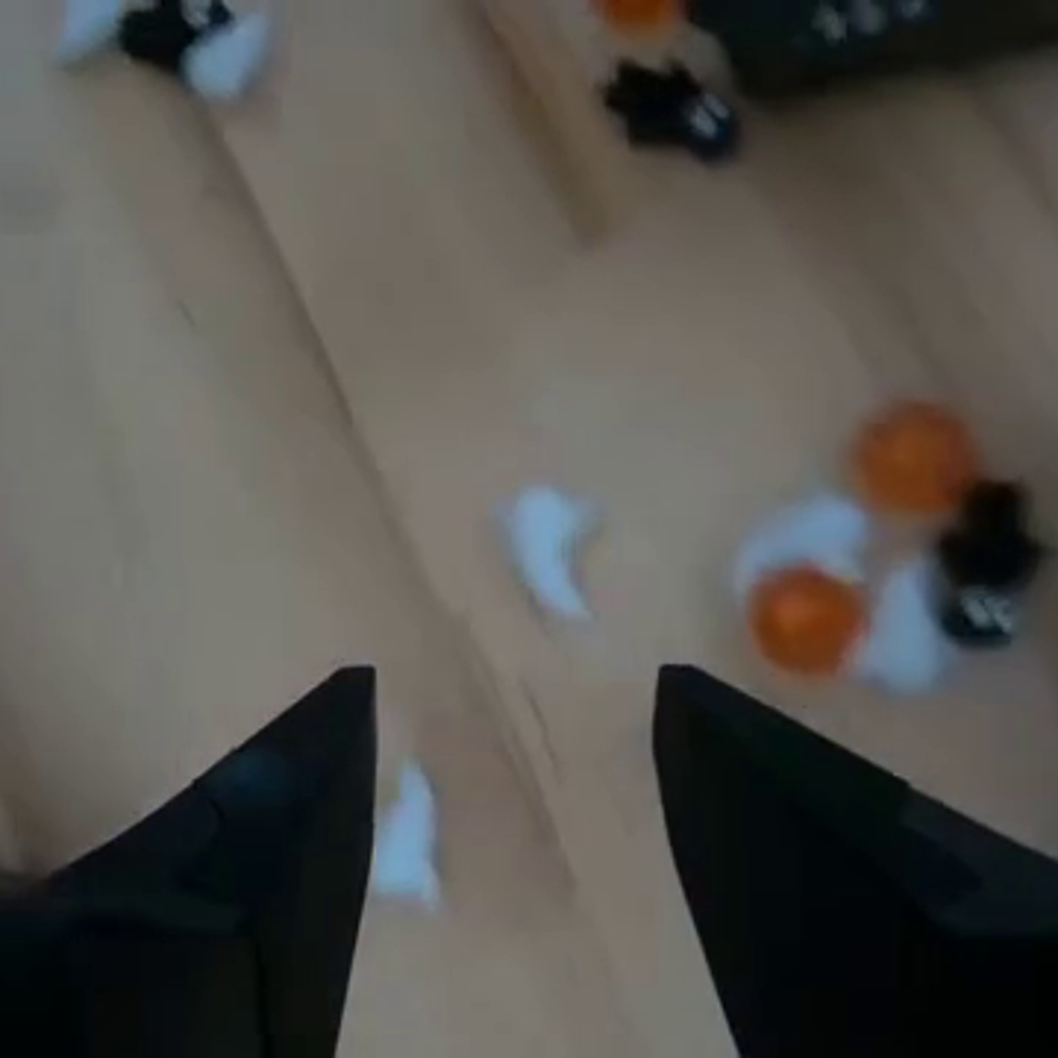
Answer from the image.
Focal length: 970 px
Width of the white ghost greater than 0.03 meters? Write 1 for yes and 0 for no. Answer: 0
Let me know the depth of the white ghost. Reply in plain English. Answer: Roughly 0.224 meters from the viewpoint.
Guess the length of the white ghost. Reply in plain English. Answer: around 0.030 meters
